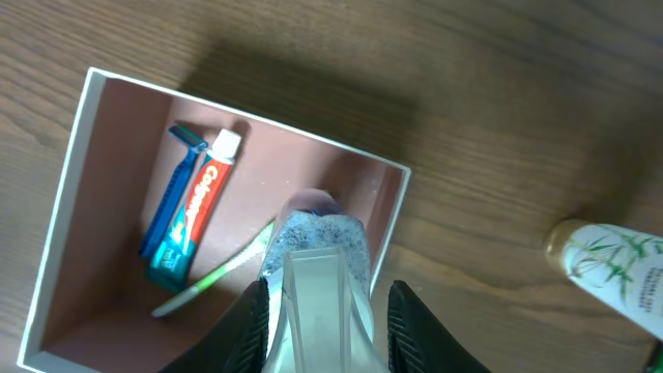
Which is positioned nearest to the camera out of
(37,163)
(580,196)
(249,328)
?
(249,328)

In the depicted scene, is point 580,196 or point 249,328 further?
point 580,196

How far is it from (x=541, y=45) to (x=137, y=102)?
305mm

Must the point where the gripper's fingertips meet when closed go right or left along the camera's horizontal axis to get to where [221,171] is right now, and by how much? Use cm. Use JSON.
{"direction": "left", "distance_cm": 8.3}

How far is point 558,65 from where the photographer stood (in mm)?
260

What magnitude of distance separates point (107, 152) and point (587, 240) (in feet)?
1.080

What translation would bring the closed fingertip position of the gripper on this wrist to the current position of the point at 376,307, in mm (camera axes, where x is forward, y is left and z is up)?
(191, -41, -69)

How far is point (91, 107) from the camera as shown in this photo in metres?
0.194

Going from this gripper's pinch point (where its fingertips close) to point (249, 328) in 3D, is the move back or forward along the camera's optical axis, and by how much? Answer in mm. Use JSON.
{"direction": "back", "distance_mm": 26}

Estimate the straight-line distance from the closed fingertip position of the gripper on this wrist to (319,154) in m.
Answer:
0.189

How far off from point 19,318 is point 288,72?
0.330 m

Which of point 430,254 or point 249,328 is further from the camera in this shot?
point 430,254

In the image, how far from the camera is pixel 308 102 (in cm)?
27.3

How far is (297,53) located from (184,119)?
0.108 m

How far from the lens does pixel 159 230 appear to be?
27.6cm

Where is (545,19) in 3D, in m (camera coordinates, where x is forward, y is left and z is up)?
(0.258, -0.168, 0.128)

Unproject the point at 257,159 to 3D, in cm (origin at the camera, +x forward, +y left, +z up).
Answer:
(27.6, 5.8, 2.1)

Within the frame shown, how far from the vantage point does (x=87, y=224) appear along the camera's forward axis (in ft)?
0.724

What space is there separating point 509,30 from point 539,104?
6.2cm

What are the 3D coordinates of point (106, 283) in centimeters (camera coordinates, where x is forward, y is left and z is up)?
(26.1, 17.4, -7.7)

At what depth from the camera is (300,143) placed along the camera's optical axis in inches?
10.78

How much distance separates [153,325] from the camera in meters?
0.281

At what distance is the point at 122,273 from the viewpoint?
0.923ft

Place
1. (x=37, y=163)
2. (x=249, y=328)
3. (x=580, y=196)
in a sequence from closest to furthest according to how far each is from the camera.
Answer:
(x=249, y=328) → (x=580, y=196) → (x=37, y=163)

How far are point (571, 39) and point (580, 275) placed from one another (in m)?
0.178

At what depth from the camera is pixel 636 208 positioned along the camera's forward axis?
0.266 metres
